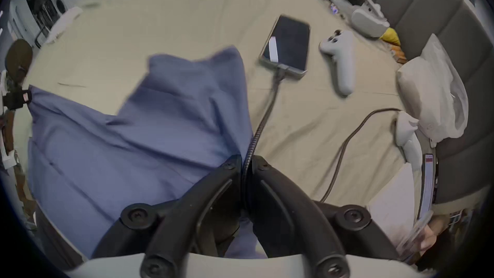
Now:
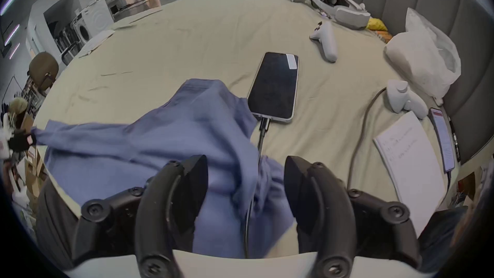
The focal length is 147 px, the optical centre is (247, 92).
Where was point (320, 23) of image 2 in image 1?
[338, 32]
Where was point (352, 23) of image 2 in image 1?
[368, 31]
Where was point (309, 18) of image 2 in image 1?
[316, 11]
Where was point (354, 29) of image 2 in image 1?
[367, 38]
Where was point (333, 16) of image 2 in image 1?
[347, 16]
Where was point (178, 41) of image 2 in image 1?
[141, 35]
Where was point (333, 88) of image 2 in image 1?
[342, 141]
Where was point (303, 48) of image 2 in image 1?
[312, 67]
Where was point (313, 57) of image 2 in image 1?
[324, 85]
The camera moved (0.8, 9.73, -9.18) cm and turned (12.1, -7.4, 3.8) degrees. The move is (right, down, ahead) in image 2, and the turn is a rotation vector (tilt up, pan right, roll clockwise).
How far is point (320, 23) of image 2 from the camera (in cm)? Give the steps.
In image 1: (338, 32)
Lens distortion: too large to triangulate
Estimated depth ≈ 32.1 cm
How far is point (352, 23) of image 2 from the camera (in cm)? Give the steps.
In image 1: (368, 31)
Lens distortion: too large to triangulate
Estimated depth ≈ 37.0 cm
